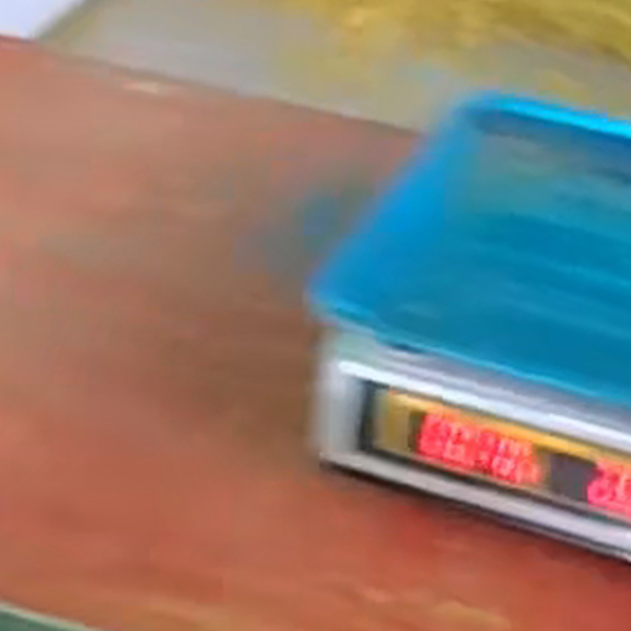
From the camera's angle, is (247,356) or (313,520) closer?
(313,520)

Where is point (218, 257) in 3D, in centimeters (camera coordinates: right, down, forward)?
(-6.2, -3.6, 90.0)

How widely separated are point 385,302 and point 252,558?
0.459ft

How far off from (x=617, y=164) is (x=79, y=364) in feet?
1.07

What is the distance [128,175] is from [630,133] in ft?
1.19

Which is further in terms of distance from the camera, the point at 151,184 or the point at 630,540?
the point at 151,184

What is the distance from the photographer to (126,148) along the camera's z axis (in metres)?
1.01

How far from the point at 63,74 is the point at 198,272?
0.911ft

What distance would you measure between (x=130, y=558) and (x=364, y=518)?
0.12 metres

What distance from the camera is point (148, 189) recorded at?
970 millimetres

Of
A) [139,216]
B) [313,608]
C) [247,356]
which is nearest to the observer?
[313,608]

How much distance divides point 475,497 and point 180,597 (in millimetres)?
152

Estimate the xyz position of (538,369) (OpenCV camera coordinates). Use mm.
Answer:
(105, 25, 651)

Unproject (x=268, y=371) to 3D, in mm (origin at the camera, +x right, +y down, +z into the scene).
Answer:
(-26, 32, 783)

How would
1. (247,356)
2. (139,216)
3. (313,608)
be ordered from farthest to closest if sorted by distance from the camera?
(139,216), (247,356), (313,608)

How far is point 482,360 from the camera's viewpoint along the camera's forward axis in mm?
656

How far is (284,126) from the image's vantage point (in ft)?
3.39

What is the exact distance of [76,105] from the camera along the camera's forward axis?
1.05m

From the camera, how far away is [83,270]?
0.90 metres

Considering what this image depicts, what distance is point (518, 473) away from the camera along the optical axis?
0.66 metres

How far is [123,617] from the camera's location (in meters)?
0.65

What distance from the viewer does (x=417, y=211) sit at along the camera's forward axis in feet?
2.35

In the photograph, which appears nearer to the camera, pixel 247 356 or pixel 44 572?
pixel 44 572
